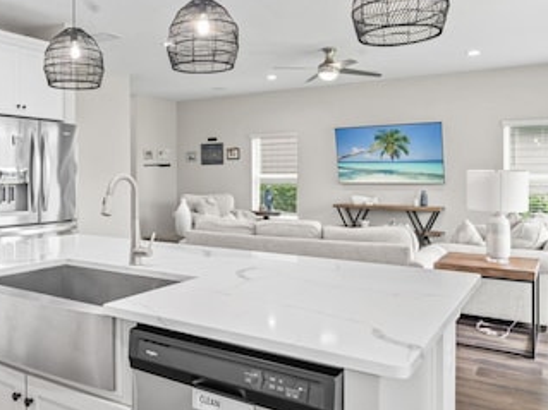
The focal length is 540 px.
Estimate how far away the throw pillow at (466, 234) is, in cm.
515.6
